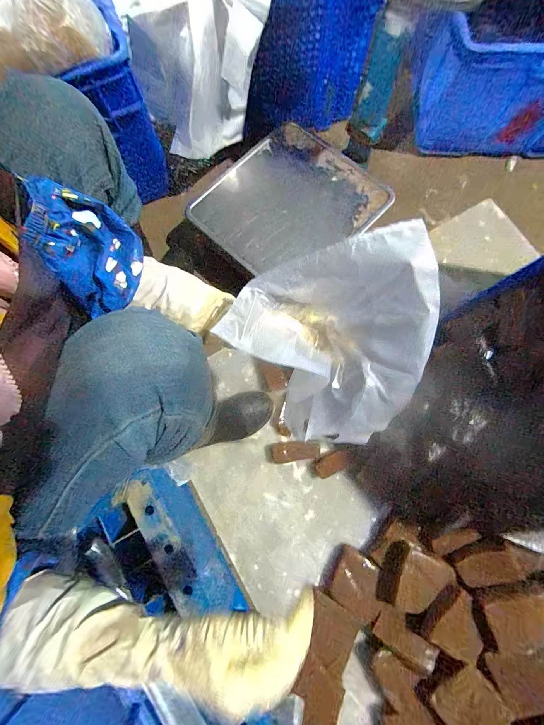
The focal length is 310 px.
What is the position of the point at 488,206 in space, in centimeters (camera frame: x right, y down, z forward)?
(52.4, -37.9, 75.8)

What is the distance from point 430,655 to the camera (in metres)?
0.512

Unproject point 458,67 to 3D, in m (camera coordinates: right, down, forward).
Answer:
(0.375, -0.592, 0.628)

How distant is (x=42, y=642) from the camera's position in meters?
0.260

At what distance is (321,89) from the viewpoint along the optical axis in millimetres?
719

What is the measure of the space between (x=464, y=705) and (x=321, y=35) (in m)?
1.217

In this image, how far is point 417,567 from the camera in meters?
0.555

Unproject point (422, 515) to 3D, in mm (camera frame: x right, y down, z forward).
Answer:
(280, 286, 581)

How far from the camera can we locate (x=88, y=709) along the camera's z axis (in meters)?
0.387

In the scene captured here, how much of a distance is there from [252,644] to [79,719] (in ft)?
1.061

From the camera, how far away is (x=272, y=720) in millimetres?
468

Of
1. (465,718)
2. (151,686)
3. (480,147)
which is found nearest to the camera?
(151,686)

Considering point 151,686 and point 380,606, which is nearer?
point 151,686

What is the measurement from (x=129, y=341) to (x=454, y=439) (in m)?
0.612

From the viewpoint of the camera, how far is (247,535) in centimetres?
62.6

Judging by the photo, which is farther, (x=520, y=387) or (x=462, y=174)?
(x=462, y=174)

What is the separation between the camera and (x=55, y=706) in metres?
0.359

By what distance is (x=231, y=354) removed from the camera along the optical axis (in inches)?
27.72

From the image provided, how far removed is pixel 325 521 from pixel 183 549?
27.9 centimetres

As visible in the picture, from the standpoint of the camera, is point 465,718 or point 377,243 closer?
point 377,243

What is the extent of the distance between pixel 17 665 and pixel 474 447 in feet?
2.233

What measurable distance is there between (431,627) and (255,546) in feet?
1.060

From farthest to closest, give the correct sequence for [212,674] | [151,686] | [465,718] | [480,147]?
[480,147], [465,718], [151,686], [212,674]
